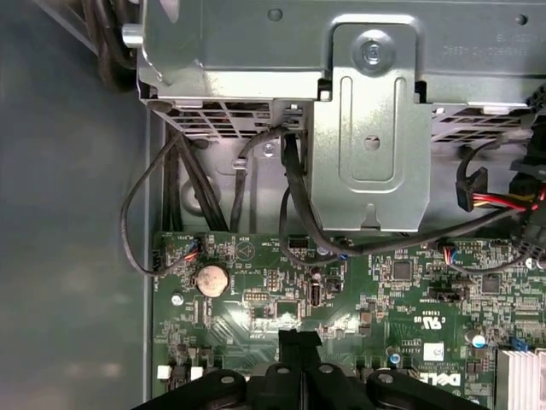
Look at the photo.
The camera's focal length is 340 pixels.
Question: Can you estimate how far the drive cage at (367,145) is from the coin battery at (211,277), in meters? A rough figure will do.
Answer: 0.13 meters.

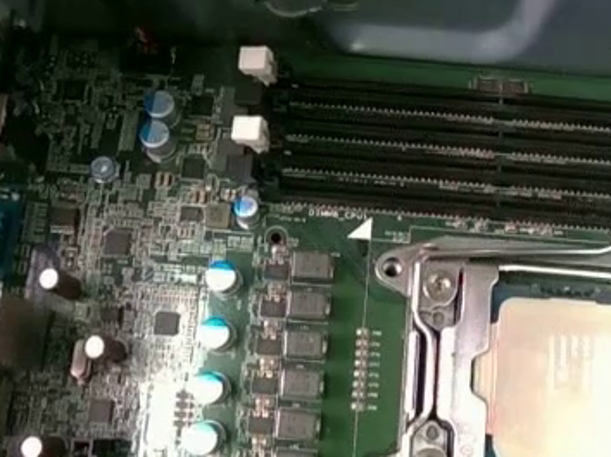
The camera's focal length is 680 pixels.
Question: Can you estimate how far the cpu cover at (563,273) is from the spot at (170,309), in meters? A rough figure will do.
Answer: 0.11 meters.

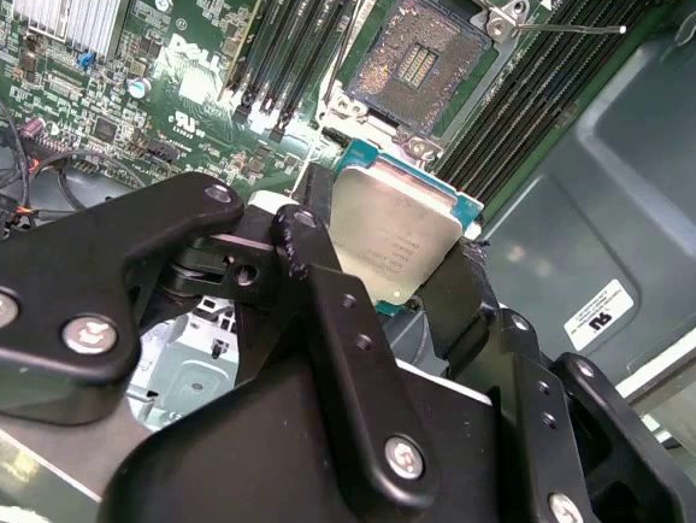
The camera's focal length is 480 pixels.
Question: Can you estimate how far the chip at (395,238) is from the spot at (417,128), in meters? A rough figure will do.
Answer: 0.13 meters.

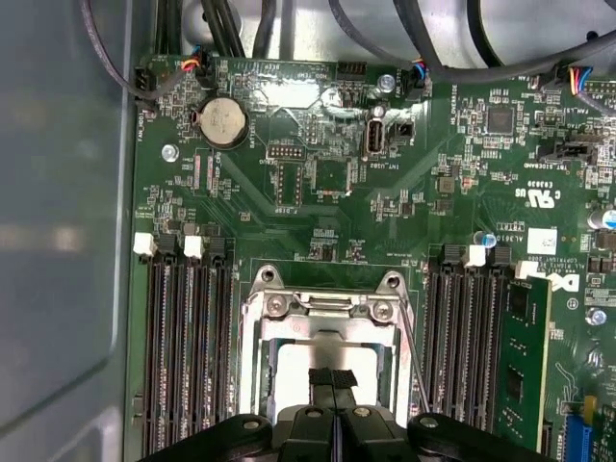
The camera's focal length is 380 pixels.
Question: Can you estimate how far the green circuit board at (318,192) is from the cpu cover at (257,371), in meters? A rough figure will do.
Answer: 0.08 meters.

